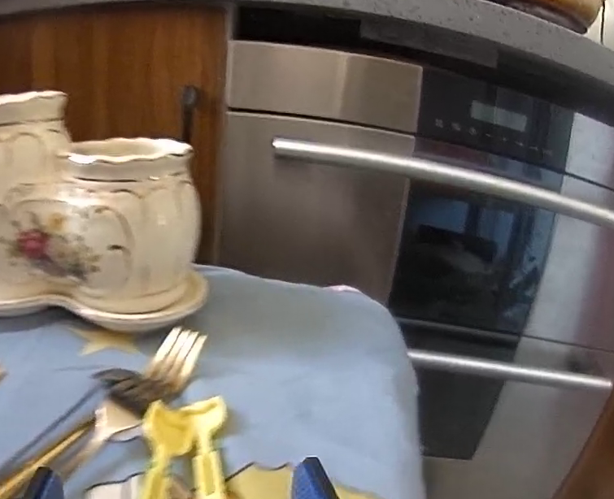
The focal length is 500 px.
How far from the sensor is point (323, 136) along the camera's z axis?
0.52 m

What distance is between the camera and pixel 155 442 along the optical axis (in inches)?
7.77

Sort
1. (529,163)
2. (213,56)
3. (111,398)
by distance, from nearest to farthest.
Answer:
(111,398)
(213,56)
(529,163)

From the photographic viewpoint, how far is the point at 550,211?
55.4cm

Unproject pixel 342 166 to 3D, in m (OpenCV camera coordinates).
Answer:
(0.037, -0.083, 0.494)

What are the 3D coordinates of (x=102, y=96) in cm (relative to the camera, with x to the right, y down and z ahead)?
(-21.0, -17.5, 49.8)

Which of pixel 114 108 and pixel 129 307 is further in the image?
pixel 114 108

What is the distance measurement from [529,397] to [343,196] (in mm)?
380

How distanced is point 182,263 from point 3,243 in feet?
0.37

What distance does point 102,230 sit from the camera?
0.26 meters

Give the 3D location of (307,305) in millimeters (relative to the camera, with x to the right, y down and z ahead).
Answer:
(0, 41, 371)

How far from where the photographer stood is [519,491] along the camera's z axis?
695mm

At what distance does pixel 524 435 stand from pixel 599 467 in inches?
7.82

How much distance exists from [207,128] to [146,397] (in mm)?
345

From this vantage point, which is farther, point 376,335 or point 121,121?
point 121,121

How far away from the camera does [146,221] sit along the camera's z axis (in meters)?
0.27

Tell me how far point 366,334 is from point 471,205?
0.896 ft

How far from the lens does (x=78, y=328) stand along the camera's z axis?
0.973 ft

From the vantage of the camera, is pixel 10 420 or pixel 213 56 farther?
pixel 213 56

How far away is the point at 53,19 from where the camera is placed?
0.46 metres

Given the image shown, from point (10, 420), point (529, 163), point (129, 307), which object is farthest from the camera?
point (529, 163)

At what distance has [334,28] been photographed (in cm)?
55.9

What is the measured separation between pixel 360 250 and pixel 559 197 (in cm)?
23.9
